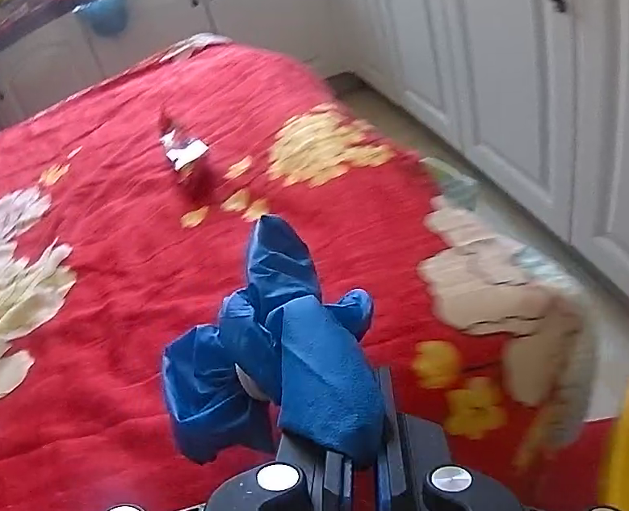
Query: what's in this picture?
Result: a dark gripper is holding a crumpled blue item over a red floral cloth, with a small shiny wrapper on it and white cabinets in the background.
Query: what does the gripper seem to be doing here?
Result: picking up or moving a blue item
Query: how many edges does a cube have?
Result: a cube has 12 edges.
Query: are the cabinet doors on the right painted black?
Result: no, they're white
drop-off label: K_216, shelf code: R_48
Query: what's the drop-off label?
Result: K_216
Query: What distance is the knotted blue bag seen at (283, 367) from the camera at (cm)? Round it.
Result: 11
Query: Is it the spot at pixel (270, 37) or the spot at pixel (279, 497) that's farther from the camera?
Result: spot at pixel (270, 37)
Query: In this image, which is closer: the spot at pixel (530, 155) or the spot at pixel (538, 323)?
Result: spot at pixel (538, 323)
